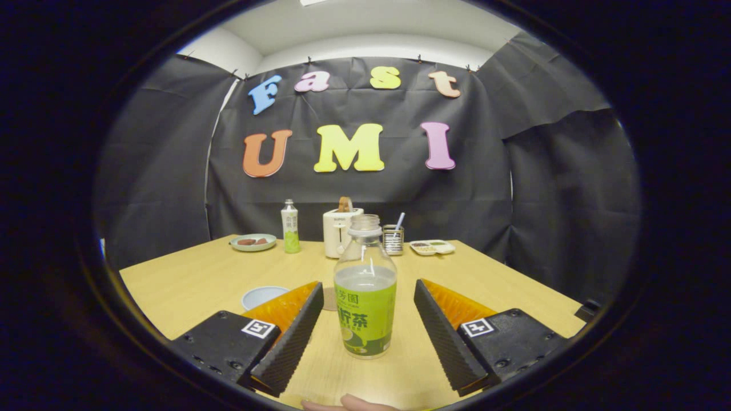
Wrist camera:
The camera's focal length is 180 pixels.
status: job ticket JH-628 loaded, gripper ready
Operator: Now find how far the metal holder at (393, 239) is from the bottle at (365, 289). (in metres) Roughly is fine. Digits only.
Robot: 0.48
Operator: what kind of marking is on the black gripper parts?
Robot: black and white square codes
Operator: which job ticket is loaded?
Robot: the loaded job ticket is JH-628.
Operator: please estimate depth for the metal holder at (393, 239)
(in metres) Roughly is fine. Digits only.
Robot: 0.60
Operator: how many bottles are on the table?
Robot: two
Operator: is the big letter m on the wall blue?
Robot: no, it's yellow
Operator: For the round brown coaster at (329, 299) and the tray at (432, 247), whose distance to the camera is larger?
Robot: tray
